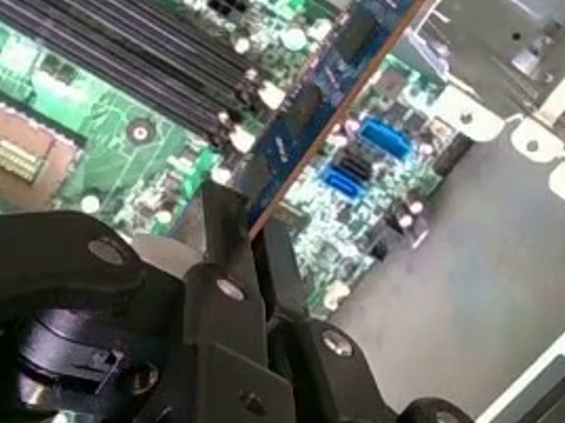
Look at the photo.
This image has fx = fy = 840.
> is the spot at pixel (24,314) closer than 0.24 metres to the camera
Yes
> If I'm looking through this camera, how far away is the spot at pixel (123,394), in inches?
Estimated at 4.3 inches.
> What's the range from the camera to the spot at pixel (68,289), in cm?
I'd say 10.0 centimetres.
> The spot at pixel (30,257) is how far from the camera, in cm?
That's 9.9 centimetres.
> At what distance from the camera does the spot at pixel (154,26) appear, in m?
0.318 metres from the camera.
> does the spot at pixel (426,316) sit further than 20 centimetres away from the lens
Yes
